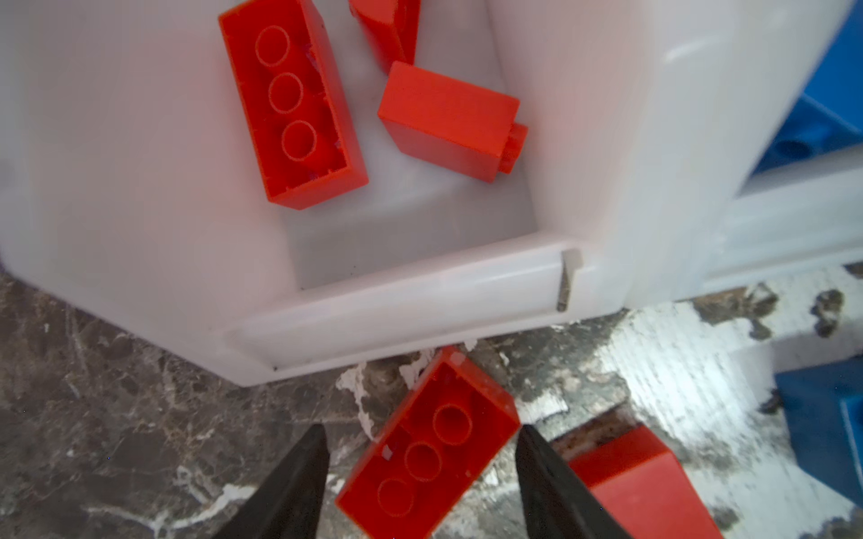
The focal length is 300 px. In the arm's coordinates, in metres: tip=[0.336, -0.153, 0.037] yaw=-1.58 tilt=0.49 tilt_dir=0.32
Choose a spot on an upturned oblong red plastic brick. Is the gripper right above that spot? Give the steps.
Upturned oblong red plastic brick: pixel (427, 459)
Spot straight below the gripper: (422, 428)
Error right in the image: about 0.002 m
Error up in the image: about -0.010 m
Image right, in the arm's axes = (cos(yaw), sin(yaw)) = (cos(-1.58), sin(-1.58)) = (-0.009, -1.000)
Image up, in the arm's axes = (-sin(yaw), cos(yaw)) = (1.000, -0.009)
Move = error right * image right + error up * image up = 0.002 * (-0.009, -1.000) + (-0.010) * (1.000, -0.009) = (-0.010, -0.002) m
Target = tip + move = (0.336, -0.153) + (-0.010, -0.002) = (0.326, -0.155) m
Distance to move = sqrt((-0.010)^2 + (-0.002)^2) = 0.010 m
Lined up (within 0.02 m)? 0.010 < 0.02, so yes
